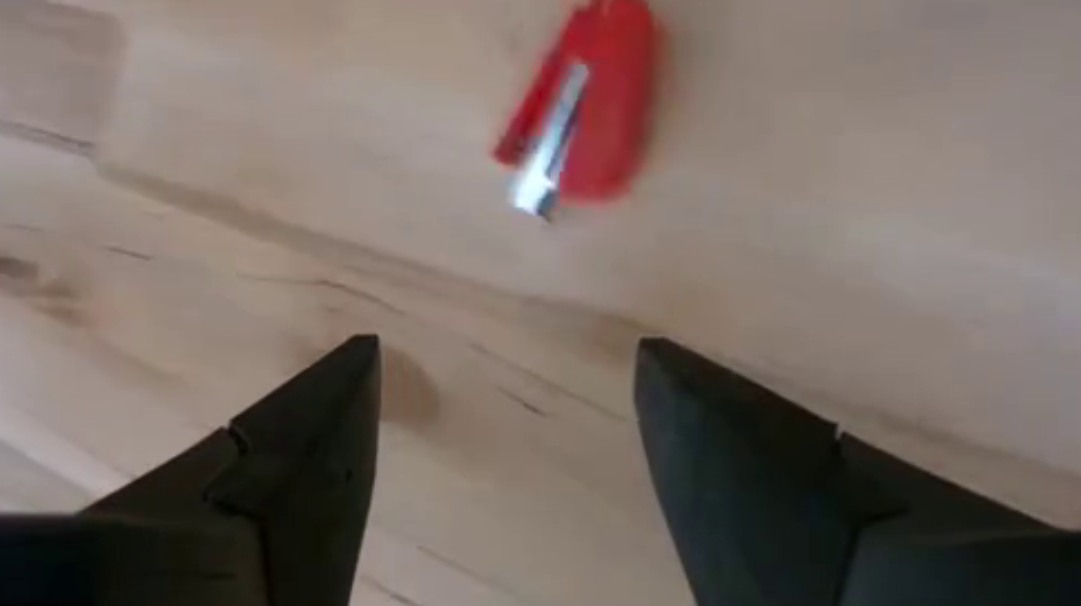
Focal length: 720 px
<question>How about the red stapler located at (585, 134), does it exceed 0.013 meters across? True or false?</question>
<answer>True.</answer>
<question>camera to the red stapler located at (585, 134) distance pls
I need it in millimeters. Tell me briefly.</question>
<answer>Looking through the camera, the red stapler located at (585, 134) is about 140 millimeters away.</answer>
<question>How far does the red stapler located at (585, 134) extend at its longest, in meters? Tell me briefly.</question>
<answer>The estimate for the length of the red stapler located at (585, 134) is 0.046 meters.</answer>
